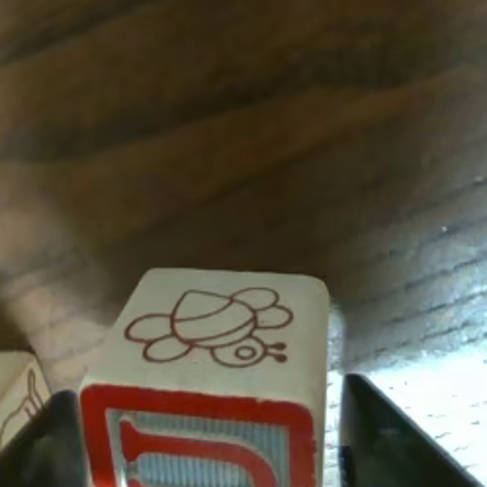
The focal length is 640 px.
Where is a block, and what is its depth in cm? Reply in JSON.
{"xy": [204, 388], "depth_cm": 7.6}
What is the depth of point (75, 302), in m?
0.11
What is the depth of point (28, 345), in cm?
11.7
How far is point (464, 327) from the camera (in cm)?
9.6
